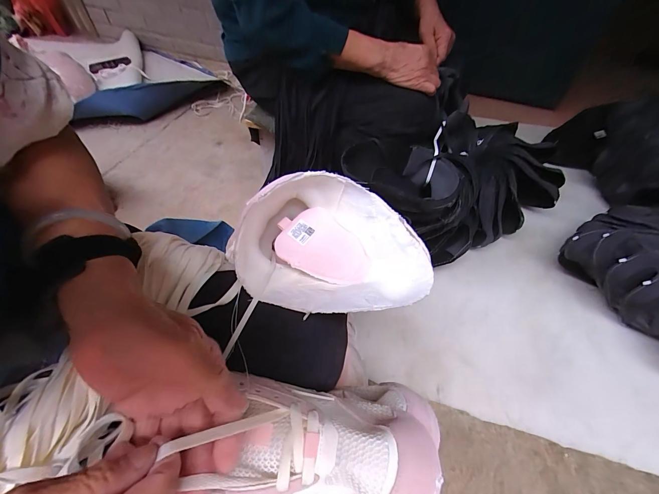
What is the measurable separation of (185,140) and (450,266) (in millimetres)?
1004

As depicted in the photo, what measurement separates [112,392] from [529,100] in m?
1.704

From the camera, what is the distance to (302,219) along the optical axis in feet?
1.215

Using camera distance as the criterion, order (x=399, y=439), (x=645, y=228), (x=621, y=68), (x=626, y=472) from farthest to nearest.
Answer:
(x=621, y=68) → (x=645, y=228) → (x=626, y=472) → (x=399, y=439)

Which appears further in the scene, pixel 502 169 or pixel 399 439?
pixel 502 169

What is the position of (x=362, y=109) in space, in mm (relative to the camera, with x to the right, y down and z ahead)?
(64, -264, 591)

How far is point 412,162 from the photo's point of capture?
2.040ft

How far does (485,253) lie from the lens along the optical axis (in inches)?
31.24

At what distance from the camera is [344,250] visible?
1.133 feet

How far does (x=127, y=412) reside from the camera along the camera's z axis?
0.213 meters

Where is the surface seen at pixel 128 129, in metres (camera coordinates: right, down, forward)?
(-0.769, -0.450, 1.180)

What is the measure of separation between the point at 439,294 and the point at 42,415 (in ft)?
2.207

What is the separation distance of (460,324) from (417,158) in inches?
14.75

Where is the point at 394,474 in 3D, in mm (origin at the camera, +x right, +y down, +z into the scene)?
(42, 146, 198)

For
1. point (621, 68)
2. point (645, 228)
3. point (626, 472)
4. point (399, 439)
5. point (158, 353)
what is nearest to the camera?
point (158, 353)

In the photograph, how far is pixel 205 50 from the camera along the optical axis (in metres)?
1.527

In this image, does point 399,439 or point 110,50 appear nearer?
point 399,439

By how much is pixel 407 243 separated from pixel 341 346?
0.126 m

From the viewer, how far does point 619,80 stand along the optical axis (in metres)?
1.342

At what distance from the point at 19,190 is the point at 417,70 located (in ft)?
1.896

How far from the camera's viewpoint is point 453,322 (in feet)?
2.245

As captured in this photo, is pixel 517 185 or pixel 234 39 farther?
pixel 517 185

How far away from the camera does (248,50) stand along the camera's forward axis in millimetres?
634
